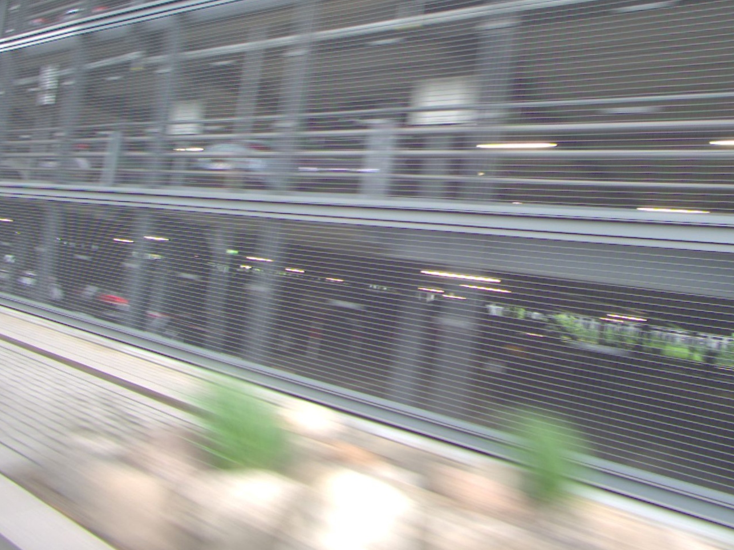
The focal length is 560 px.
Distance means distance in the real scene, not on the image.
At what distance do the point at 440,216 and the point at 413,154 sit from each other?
87 centimetres

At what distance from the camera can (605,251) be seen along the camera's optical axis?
456 cm

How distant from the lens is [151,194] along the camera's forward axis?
25.5 feet

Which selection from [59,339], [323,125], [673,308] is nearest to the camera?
[673,308]

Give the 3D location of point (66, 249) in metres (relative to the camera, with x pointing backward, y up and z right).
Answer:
(-9.06, 0.38, -4.51)

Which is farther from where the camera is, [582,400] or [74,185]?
[582,400]

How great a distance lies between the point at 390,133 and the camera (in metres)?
5.83

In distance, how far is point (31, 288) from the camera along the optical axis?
953cm

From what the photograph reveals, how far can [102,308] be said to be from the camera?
822cm

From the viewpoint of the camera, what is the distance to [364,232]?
5.62 metres

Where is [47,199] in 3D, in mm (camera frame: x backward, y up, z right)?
(-9487, 1155, -5018)

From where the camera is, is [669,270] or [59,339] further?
[59,339]

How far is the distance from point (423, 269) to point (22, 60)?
30.4 feet

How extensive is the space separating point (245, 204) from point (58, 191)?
4.35 metres

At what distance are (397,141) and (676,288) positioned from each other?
9.28 feet

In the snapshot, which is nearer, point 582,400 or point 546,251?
point 546,251

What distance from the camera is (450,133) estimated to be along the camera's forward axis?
5434 mm

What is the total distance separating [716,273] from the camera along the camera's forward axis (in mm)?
3928

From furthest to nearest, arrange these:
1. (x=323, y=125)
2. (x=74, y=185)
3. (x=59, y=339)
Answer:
(x=74, y=185) > (x=59, y=339) > (x=323, y=125)

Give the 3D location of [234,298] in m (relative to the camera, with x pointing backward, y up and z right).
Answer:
(-6.59, -0.26, -1.49)

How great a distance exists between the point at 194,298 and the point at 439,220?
133 inches

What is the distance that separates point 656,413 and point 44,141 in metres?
12.7

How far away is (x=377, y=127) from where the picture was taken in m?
5.58
